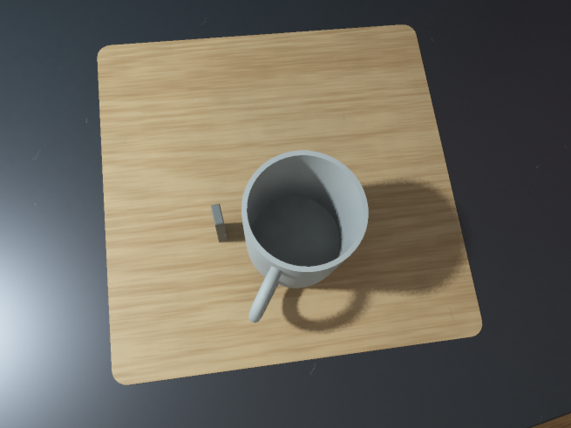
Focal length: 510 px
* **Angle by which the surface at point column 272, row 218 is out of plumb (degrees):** 90
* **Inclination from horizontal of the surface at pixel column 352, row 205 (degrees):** 88
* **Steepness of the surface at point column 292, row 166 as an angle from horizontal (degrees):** 88
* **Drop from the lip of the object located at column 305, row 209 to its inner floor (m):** 0.09
